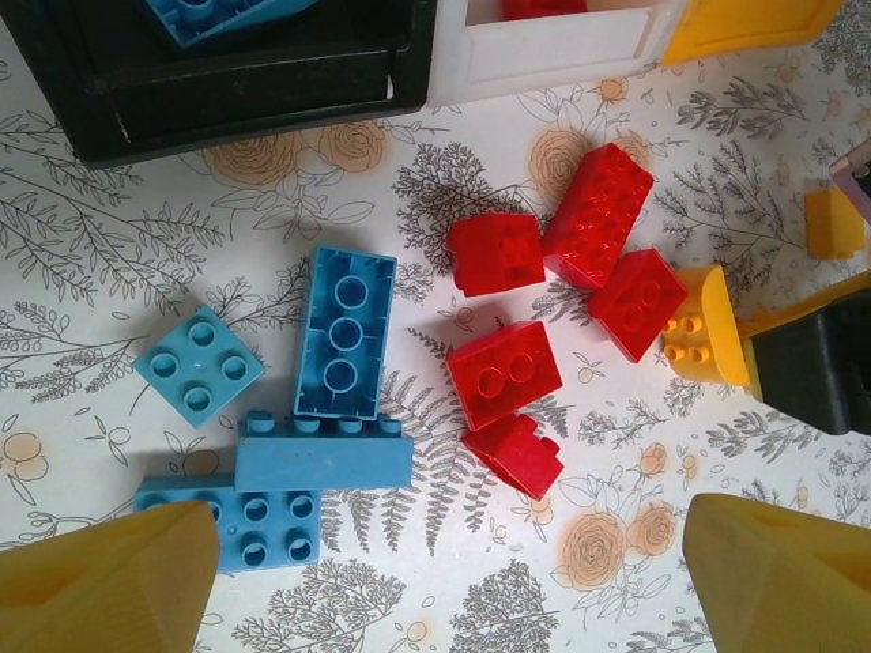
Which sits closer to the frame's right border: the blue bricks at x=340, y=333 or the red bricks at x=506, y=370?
The red bricks.
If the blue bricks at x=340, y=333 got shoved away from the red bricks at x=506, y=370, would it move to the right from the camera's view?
No.
